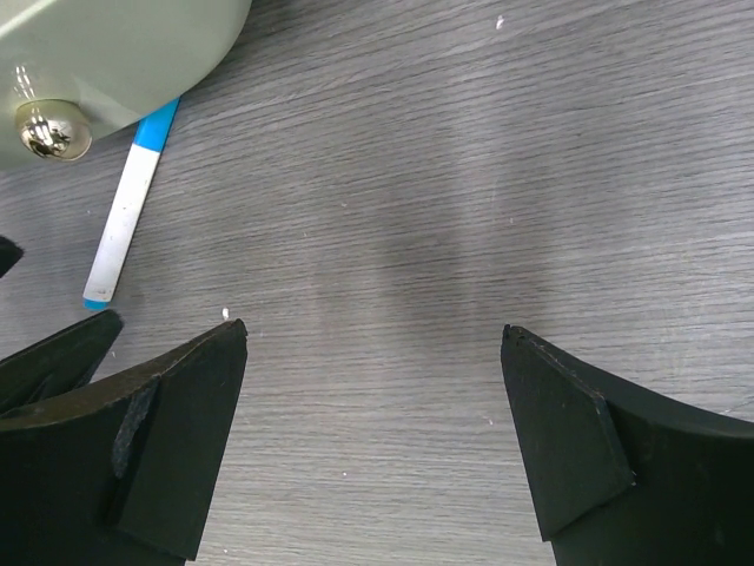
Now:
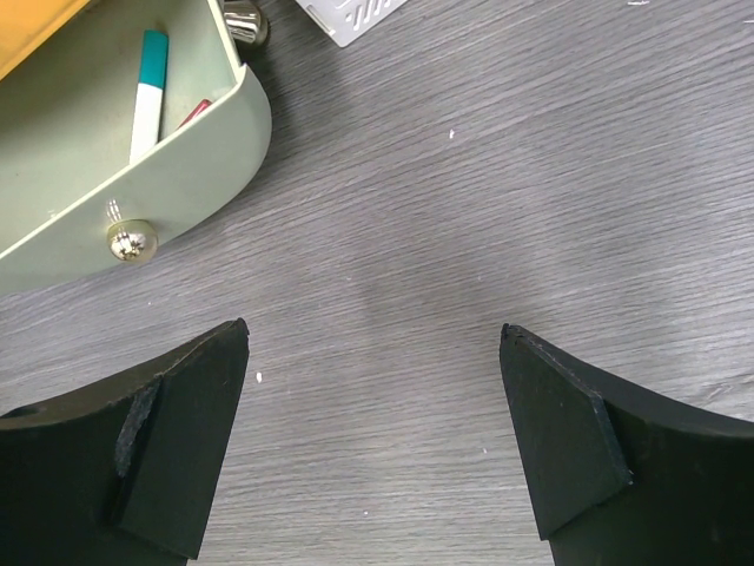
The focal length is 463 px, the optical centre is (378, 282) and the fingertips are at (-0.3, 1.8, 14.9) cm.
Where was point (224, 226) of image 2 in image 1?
[185, 121]
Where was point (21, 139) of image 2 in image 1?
out of view
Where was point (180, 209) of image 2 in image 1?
[123, 91]
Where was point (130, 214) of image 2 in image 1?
[48, 91]
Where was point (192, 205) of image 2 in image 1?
[139, 87]
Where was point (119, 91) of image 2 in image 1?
out of view
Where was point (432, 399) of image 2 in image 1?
[435, 359]
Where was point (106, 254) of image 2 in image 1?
[17, 144]
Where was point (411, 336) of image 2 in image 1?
[417, 283]
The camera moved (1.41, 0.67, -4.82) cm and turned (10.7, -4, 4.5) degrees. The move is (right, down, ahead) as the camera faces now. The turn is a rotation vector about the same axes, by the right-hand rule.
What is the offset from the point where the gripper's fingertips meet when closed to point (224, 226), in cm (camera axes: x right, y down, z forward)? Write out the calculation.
Match in image 1: (185, 121)
Lens distortion: small
Without the rotation = (185, 121) rotated by (-10.7, 4, -4.5) degrees = (221, 229)
Disparity in x = 221 - 224 = -3 px, too small to triangulate
Estimated depth: about 28.0 cm
Right of the camera = (x - centre x) * depth / focal length = (224 - 378) * 28.0 / 463 = -9.3 cm
Down from the camera = (y - centre y) * depth / focal length = (226 - 282) * 28.0 / 463 = -3.4 cm
From the fingertips = (right, down, depth) - fingertips = (-9.3, -3.4, 28.0) - (-0.3, 1.8, 14.9) = (-9.0, -5.2, 13.1) cm
Between the fingers? no
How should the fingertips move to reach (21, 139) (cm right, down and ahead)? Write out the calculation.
Match in image 1: out of view, so can't triangulate
Estimated depth: about 27.5 cm
Right of the camera: about -21.5 cm
Down from the camera: about -8.6 cm
From the fingertips = (right, down, depth) - fingertips = (-21.5, -8.6, 27.5) - (-0.3, 1.8, 14.9) = (-21.2, -10.4, 12.6) cm
Between the fingers? no
